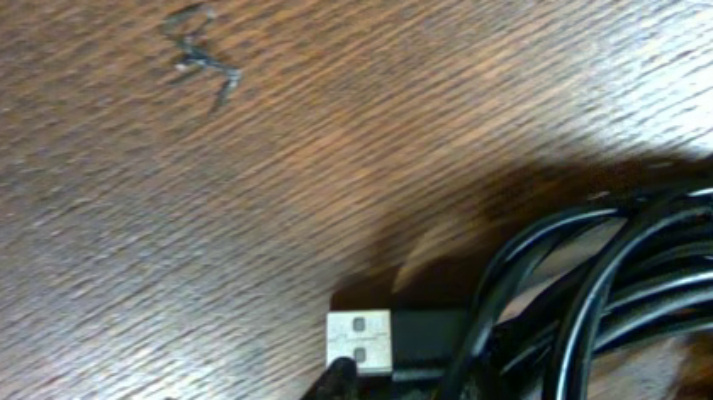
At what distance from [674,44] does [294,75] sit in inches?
2.65

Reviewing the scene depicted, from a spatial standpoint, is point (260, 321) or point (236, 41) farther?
point (260, 321)

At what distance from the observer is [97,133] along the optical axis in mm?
94

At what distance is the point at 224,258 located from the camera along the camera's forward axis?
106 mm

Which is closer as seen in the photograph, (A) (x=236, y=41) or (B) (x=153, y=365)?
(A) (x=236, y=41)

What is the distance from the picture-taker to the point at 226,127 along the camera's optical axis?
0.095m

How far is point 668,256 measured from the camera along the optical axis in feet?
0.315

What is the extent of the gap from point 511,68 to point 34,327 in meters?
0.099

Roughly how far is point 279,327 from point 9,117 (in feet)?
0.192

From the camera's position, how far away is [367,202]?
4.04 inches

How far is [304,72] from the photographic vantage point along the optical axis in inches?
3.60

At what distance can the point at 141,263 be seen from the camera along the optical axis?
0.345 feet

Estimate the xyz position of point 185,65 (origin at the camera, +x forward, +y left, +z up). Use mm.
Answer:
(89, 26, 21)

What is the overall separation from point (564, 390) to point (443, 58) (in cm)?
6.1

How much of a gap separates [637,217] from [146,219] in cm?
8.7

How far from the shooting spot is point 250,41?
0.292 feet

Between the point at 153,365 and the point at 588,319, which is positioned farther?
the point at 153,365

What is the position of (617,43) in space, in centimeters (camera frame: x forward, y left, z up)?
(9.2, -4.6, 2.8)

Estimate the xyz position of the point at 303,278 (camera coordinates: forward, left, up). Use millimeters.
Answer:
(109, 10, -15)

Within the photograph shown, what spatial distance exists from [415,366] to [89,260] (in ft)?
0.203

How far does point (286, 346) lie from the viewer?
11.6cm
